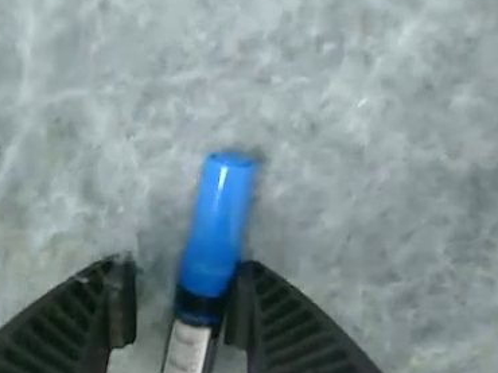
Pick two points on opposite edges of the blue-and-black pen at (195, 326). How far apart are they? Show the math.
Actual size ≈ 1.0 cm
Edge pixels: (172, 321), (218, 331)
Apparent size = √((218 − 172)² + (331 − 321)²) = 47 px
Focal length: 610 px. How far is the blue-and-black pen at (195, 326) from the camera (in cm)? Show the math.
Depth = focal length × actual size / apparent size = 610 × 1.0 / 47 = 13.0 cm
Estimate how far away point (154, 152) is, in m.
0.127
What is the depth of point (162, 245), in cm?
13.3
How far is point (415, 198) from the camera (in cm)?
12.8
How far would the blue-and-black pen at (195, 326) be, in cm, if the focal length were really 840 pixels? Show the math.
Depth = focal length × actual size / apparent size = 840 × 1.0 / 47 = 17.9 cm
